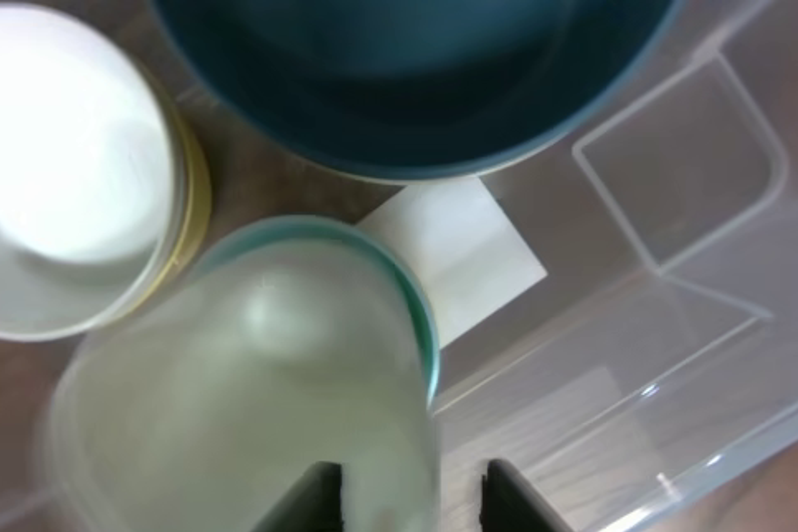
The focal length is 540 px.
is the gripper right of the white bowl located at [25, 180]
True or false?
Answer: True.
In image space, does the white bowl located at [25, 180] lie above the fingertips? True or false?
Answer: True.
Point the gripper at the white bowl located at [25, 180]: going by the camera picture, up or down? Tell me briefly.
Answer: Head up to aim at the white bowl located at [25, 180].
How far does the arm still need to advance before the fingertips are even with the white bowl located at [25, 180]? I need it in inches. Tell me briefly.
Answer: Still 6.5 inches.
